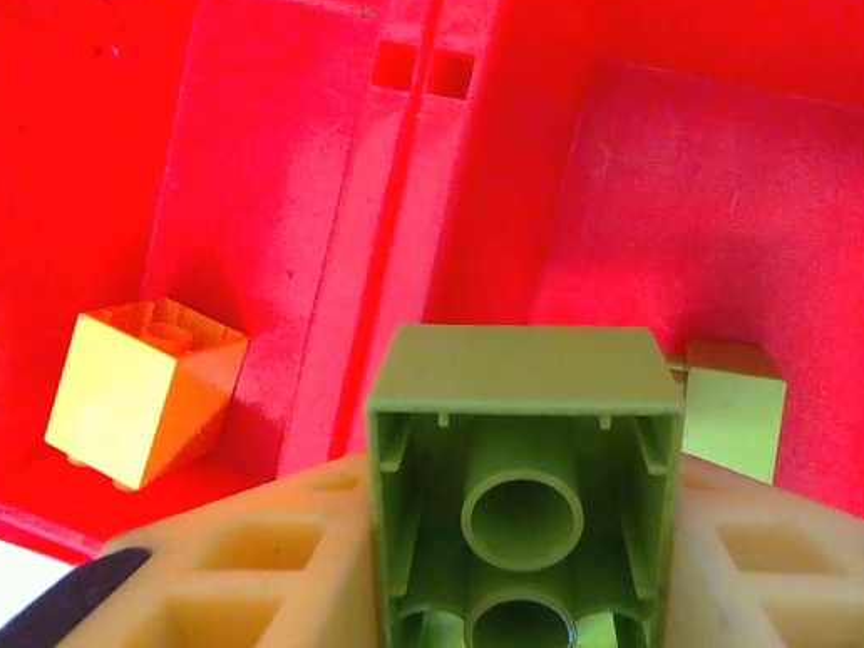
### If you edit the photo so the green lego at (526,442) and the orange-yellow brick at (151,370) trade places, would the green lego at (526,442) then be on the left or right of the orange-yellow brick at (151,370)?
left

### If the robot was trying to centre the orange-yellow brick at (151,370), did its aim overshoot to the right?
yes

### Towing the orange-yellow brick at (151,370) and the green lego at (526,442) away from the lens together, is the orange-yellow brick at (151,370) the trailing one?
no

